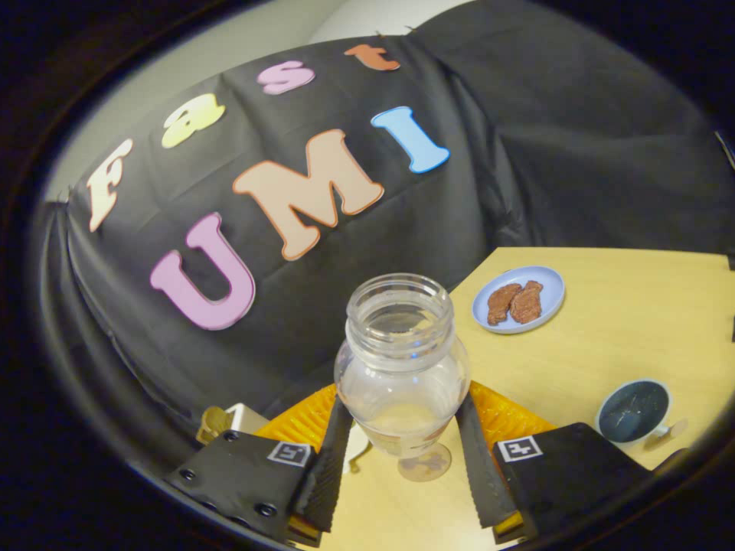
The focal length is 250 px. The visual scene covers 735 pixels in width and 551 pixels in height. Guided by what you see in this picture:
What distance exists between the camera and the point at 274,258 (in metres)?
0.62

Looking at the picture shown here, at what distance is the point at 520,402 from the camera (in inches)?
10.02

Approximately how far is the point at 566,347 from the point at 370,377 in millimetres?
367

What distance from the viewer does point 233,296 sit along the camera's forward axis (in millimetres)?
593

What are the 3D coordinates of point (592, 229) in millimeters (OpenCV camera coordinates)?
(913, -240, 709)

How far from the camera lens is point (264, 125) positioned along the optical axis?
564 mm

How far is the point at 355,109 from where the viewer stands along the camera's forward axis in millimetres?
654

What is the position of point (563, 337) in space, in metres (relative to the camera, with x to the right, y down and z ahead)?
(0.312, 0.114, 0.304)

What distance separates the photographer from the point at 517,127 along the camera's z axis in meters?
0.75

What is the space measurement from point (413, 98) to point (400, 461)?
1.19 meters

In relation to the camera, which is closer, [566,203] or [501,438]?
[501,438]

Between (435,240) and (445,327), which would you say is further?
(435,240)

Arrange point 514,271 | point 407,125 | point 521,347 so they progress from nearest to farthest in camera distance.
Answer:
point 521,347, point 514,271, point 407,125

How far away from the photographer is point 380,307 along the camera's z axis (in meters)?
0.10

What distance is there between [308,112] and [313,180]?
283 mm

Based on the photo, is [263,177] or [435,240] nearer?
[263,177]

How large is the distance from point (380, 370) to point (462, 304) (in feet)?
1.71

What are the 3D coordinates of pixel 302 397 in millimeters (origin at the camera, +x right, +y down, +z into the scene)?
(-212, 413, 656)

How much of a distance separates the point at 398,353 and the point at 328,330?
62.5 centimetres

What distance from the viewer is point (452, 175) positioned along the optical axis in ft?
2.54

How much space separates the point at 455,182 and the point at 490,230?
238 mm

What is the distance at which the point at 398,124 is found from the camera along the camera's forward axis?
2.319 feet

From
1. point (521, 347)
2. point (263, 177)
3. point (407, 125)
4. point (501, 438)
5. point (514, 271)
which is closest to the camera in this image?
point (501, 438)
